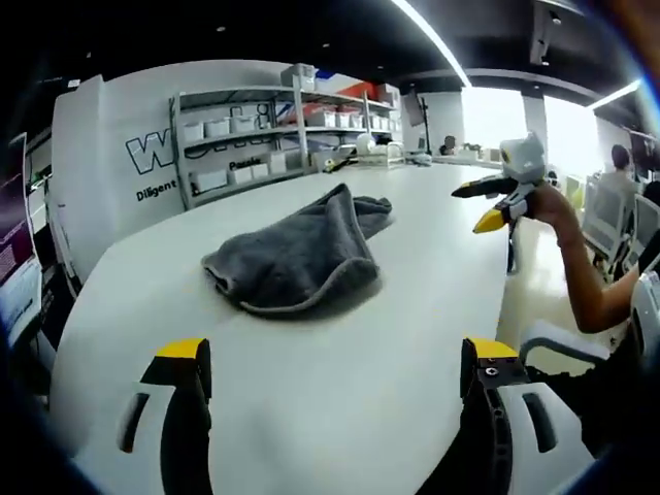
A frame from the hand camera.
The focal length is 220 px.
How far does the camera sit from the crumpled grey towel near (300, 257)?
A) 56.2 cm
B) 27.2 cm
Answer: B)
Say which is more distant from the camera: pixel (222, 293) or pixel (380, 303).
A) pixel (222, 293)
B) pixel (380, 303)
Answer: A)
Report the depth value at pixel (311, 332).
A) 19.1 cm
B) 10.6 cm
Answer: A)
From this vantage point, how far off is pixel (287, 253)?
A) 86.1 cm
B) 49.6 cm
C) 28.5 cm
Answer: C)
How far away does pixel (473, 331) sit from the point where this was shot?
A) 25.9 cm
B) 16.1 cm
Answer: B)
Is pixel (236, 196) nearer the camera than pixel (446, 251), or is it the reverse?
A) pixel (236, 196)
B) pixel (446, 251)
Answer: B)
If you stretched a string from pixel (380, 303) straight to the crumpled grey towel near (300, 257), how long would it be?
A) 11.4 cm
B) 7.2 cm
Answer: A)
